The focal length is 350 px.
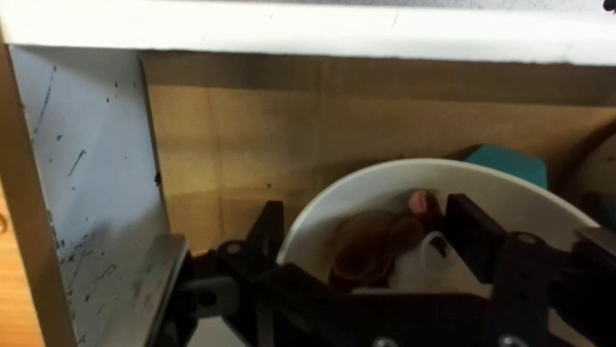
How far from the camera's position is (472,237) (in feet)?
0.44

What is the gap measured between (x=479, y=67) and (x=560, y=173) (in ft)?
0.23

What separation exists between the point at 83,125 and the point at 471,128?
16.7cm

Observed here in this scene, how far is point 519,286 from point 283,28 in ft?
0.29

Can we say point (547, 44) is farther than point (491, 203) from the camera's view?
No

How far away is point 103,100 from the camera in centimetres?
13.9

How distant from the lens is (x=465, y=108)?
0.17 m

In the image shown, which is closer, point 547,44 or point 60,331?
point 547,44

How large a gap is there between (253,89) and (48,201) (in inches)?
3.67

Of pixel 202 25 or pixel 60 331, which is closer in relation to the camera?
pixel 202 25

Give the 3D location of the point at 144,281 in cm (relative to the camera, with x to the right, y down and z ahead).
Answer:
(-4.4, 2.9, 9.6)

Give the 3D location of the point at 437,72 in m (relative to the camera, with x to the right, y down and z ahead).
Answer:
(0.060, -0.047, 0.163)

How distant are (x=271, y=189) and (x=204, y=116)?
0.167 feet

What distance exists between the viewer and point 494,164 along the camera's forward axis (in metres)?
0.17

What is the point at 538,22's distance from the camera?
89 millimetres

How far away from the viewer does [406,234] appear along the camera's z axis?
0.505ft

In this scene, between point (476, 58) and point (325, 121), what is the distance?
0.09m

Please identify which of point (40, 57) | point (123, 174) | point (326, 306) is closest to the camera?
point (326, 306)

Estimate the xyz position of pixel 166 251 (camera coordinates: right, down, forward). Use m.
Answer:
(-0.043, 0.024, 0.109)

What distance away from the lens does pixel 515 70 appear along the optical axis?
0.531 ft

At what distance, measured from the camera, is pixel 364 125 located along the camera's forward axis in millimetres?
174

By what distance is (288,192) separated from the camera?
0.19 m

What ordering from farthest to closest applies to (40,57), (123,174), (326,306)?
(123,174) > (40,57) > (326,306)
